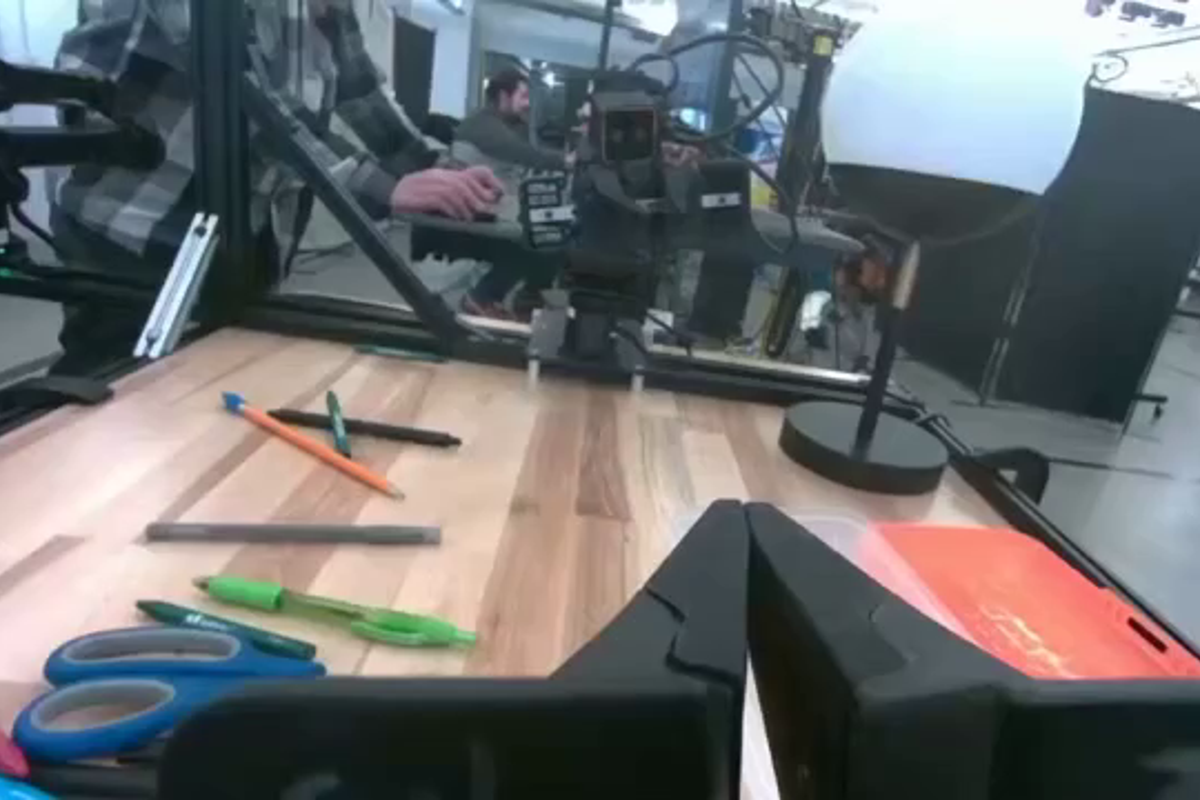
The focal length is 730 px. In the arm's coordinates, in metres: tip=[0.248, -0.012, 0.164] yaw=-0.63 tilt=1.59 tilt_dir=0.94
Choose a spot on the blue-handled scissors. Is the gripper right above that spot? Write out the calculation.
Blue-handled scissors: at (145, 670)
Going straight down, the gripper lands: below the picture
Offset right in the picture ≈ -0.186 m
Offset up in the picture ≈ 0.138 m
Picture right, in the arm's axes = (cos(yaw), sin(yaw)) = (cos(-0.63), sin(-0.63)) = (0.808, -0.589)
Picture up, in the arm's axes = (-sin(yaw), cos(yaw)) = (0.589, 0.808)
Move = offset right · picture right + offset up · picture up = -0.186 · (0.808, -0.589) + 0.138 · (0.589, 0.808) = (-0.069, 0.221) m
Target = tip + move = (0.248, -0.012) + (-0.069, 0.221) = (0.179, 0.209) m
Length of the move = √((-0.069)² + 0.221²) = 0.232 m
Lined up (within 0.02 m)? 0.232 ≥ 0.02, so no
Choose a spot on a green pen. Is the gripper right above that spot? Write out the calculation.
Green pen: at (401, 630)
Going straight down, the gripper lands: below the picture
Offset right in the picture ≈ -0.102 m
Offset up in the picture ≈ 0.191 m
Picture right, in the arm's axes = (cos(yaw), sin(yaw)) = (cos(-0.63), sin(-0.63)) = (0.808, -0.589)
Picture up, in the arm's axes = (-sin(yaw), cos(yaw)) = (0.589, 0.808)
Move = offset right · picture right + offset up · picture up = -0.102 · (0.808, -0.589) + 0.191 · (0.589, 0.808) = (0.030, 0.214) m
Target = tip + move = (0.248, -0.012) + (0.030, 0.214) = (0.278, 0.202) m
Length of the move = √(0.030² + 0.214²) = 0.216 m
Lined up (within 0.02 m)? 0.216 ≥ 0.02, so no
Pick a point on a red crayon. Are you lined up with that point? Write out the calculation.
Red crayon: at (1, 758)
Going straight down, the gripper lands: below the picture
Offset right in the picture ≈ -0.199 m
Offset up in the picture ≈ 0.089 m
Picture right, in the arm's axes = (cos(yaw), sin(yaw)) = (cos(-0.63), sin(-0.63)) = (0.808, -0.589)
Picture up, in the arm's axes = (-sin(yaw), cos(yaw)) = (0.589, 0.808)
Move = offset right · picture right + offset up · picture up = -0.199 · (0.808, -0.589) + 0.089 · (0.589, 0.808) = (-0.108, 0.189) m
Target = tip + move = (0.248, -0.012) + (-0.108, 0.189) = (0.140, 0.177) m
Length of the move = √((-0.108)² + 0.189²) = 0.218 m
Lined up (within 0.02 m)? 0.218 ≥ 0.02, so no
